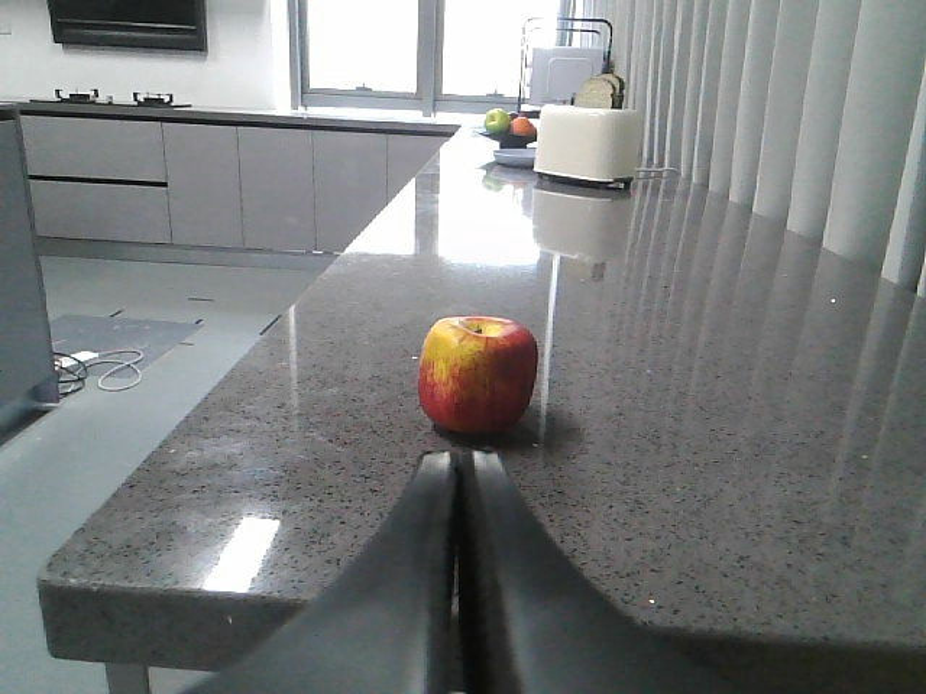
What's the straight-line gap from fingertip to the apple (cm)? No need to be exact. 29
